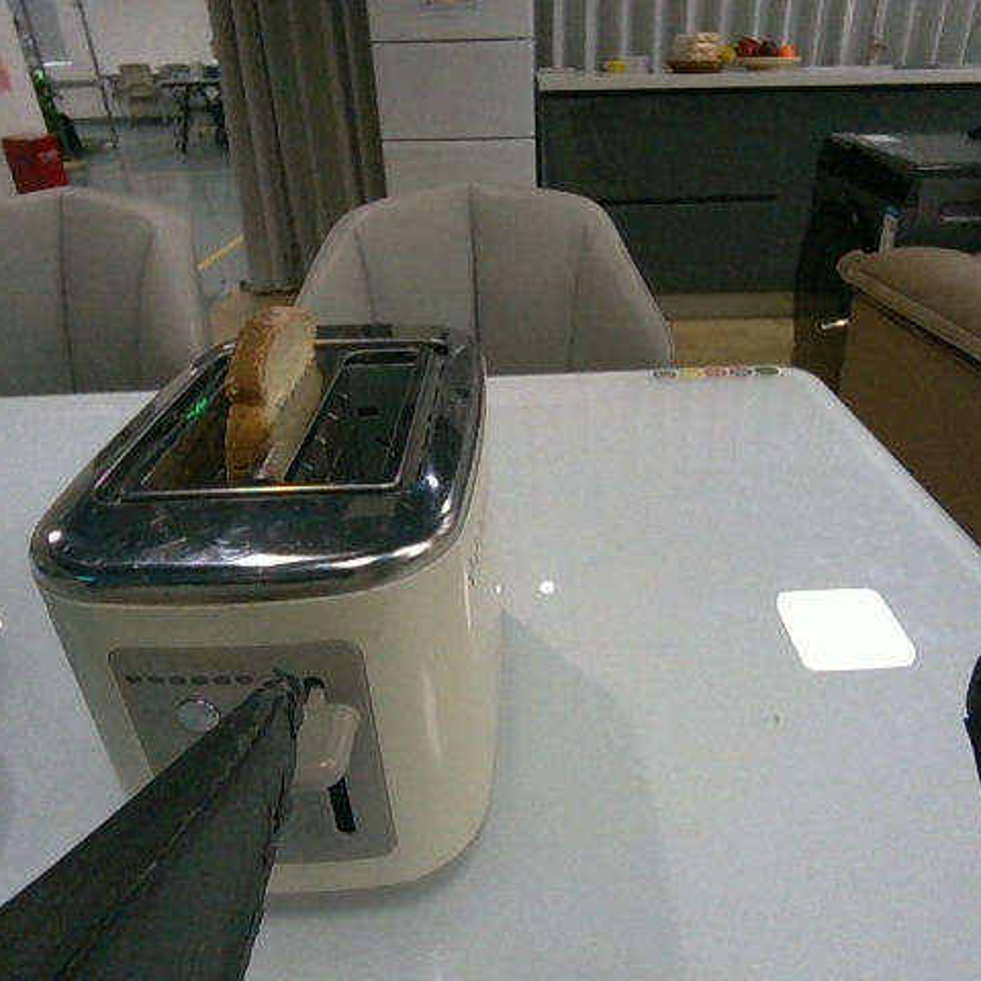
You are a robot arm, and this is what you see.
Give me the side offset to the bread located at x=270, y=391, measured from the fingertips. [centimeters]
12 to the left
What's the forward offset of the bread located at x=270, y=391 from the fingertips along the tool axis? [centimeters] Number only.
24
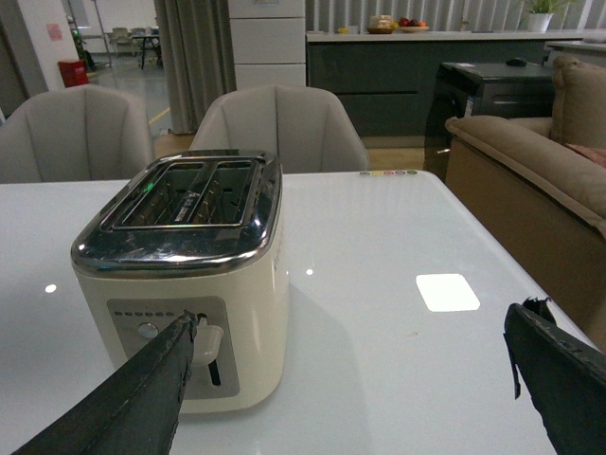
Give me the side offset to the toaster located at x=185, y=275, measured from the fingertips. [centimeters]
9 to the left
What's the forward offset of the toaster located at x=185, y=275 from the fingertips along the tool axis? [centimeters] Number only.
13
